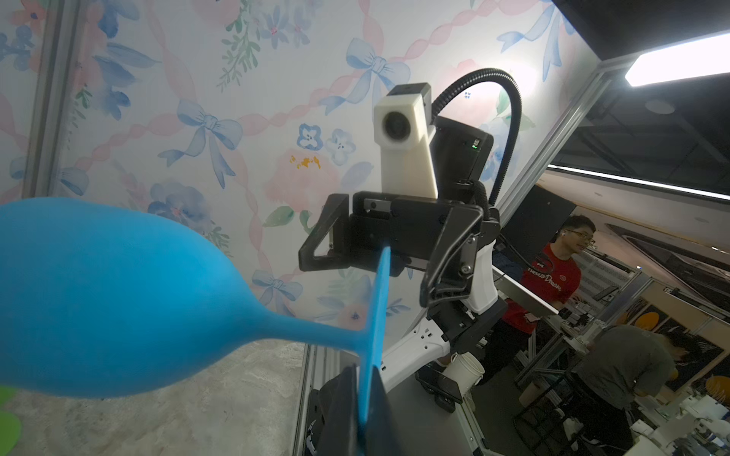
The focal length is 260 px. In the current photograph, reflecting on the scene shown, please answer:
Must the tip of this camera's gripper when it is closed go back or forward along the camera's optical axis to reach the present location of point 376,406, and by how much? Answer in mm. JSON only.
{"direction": "back", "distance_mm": 22}

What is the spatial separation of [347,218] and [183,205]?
23.61 inches

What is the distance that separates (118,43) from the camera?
52.8 centimetres

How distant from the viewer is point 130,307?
0.093 meters

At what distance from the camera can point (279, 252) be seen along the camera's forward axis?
70.2 centimetres

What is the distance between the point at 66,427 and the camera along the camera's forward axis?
35.1cm

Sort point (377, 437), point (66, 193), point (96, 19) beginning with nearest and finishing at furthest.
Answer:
point (377, 437) < point (96, 19) < point (66, 193)

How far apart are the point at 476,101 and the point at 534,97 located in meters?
0.145

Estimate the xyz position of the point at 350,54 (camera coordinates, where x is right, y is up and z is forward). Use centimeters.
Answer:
(-1.9, 36.1, 55.0)

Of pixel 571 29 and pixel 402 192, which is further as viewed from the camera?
pixel 571 29

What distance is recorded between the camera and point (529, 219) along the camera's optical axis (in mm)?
801

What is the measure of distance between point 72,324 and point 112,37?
0.722 metres

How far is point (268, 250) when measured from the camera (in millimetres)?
698

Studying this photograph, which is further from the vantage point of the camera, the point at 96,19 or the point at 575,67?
the point at 575,67

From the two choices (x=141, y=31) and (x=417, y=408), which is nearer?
(x=141, y=31)

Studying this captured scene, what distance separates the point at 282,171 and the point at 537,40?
2.096 ft

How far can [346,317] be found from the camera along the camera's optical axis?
795mm

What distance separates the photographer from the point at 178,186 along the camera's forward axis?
629mm

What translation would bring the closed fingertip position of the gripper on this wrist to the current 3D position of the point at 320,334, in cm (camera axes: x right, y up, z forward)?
(-1.6, 1.1, 1.4)

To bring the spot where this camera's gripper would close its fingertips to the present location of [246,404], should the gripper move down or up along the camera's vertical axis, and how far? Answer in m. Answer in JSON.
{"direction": "down", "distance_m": 0.259}

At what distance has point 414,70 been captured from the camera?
0.565 meters

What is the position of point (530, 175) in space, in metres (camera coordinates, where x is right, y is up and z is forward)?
(0.448, 0.143, 0.667)

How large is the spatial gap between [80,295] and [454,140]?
0.885 ft

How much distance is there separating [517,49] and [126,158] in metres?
0.927

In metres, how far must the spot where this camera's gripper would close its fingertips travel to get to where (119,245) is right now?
0.104

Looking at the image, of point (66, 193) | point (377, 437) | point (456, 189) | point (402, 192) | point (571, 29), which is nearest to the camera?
point (377, 437)

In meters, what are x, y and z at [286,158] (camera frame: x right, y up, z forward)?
(-0.175, 0.171, 0.617)
